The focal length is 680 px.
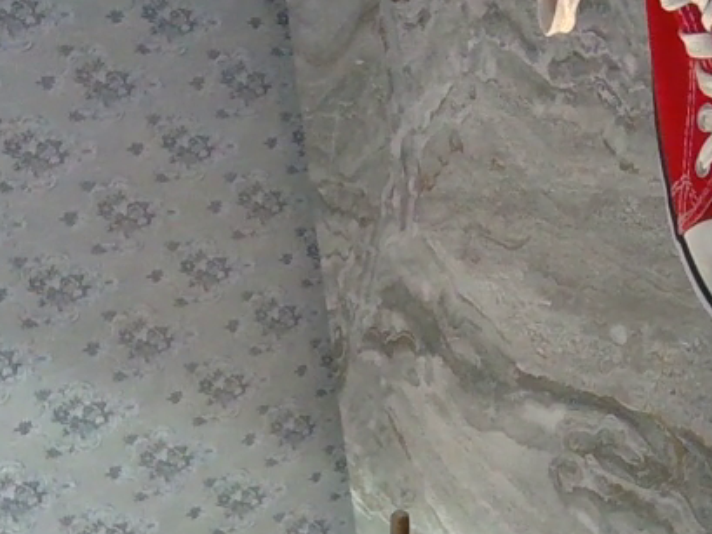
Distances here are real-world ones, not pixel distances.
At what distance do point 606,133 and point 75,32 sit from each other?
48.6 centimetres

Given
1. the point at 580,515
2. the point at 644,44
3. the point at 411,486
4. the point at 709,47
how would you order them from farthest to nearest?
the point at 411,486 > the point at 580,515 > the point at 644,44 > the point at 709,47

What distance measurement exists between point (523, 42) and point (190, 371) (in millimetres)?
436

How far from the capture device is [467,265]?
0.441 m

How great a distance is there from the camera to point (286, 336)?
0.699 metres

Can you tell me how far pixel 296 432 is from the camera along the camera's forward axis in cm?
70.1

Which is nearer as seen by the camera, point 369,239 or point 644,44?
point 644,44

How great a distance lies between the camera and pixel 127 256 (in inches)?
24.94

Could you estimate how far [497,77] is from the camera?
395 millimetres

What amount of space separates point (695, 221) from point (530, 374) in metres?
0.175

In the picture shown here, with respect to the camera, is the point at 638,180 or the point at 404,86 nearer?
the point at 638,180

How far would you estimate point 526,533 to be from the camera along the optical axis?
418 millimetres

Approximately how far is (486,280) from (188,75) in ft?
1.260

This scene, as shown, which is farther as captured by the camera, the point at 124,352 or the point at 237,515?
the point at 237,515

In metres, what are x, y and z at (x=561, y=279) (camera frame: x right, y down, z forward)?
(0.112, 0.007, 0.366)

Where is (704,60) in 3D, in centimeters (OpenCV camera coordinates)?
(11.6, -6.9, 22.7)

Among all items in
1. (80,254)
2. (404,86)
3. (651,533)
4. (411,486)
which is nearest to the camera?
(651,533)

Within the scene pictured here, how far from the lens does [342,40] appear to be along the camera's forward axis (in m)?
0.559

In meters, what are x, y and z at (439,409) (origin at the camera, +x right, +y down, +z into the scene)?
(0.062, 0.106, 0.494)

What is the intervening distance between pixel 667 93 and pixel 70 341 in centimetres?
52.8

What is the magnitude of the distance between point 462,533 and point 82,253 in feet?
1.325

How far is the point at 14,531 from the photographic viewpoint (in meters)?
0.584

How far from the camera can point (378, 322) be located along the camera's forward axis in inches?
22.11
